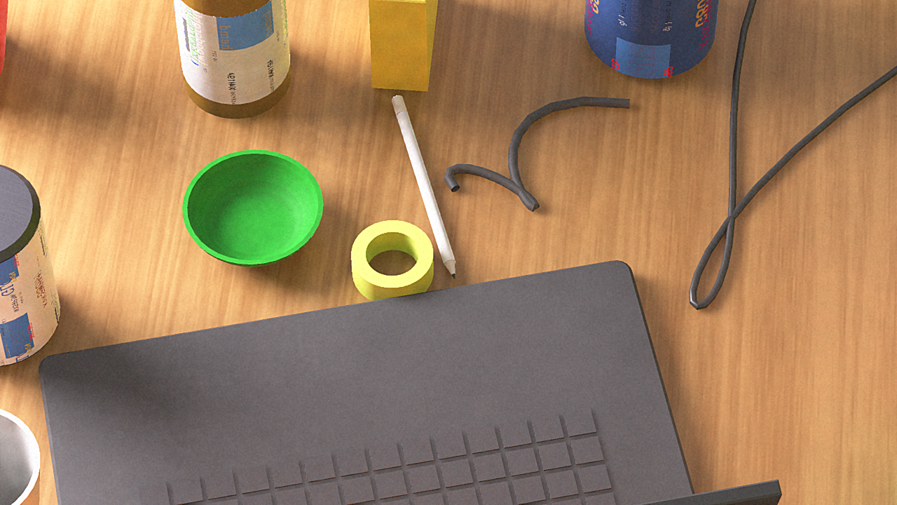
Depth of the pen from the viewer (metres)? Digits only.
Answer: 1.9
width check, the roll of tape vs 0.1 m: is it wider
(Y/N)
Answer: N.
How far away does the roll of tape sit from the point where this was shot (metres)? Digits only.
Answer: 1.9
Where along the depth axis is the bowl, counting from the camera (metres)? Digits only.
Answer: 1.9
